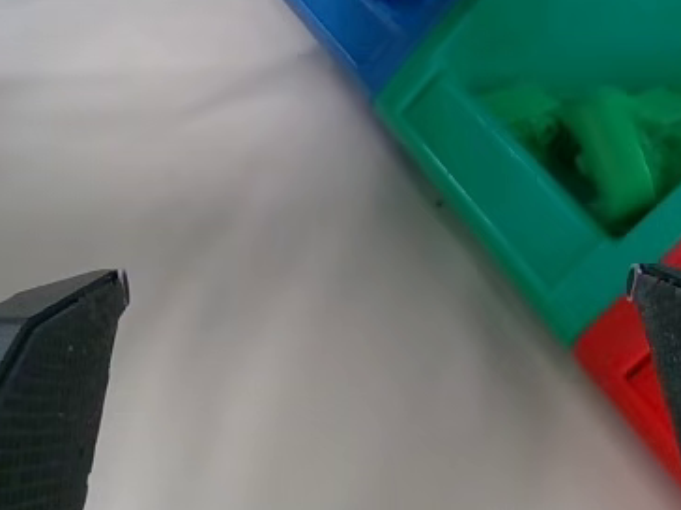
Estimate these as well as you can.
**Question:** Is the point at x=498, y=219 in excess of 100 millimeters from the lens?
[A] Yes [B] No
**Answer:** A

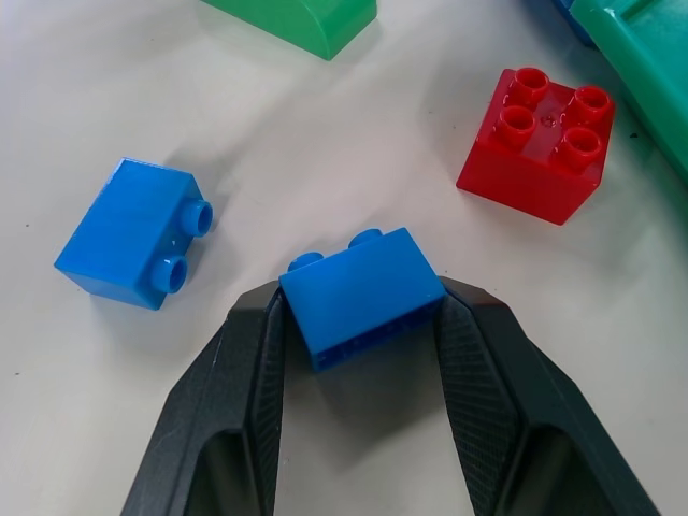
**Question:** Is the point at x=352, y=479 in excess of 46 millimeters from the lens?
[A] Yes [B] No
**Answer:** A

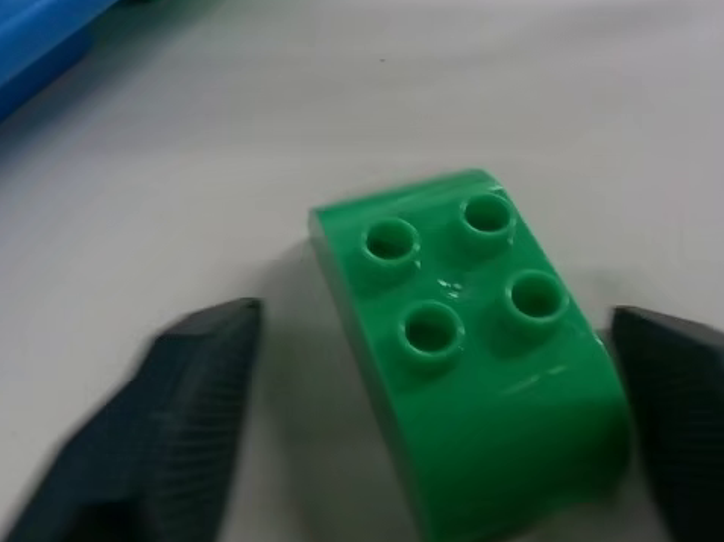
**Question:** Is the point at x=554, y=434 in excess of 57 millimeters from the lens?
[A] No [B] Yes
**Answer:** B

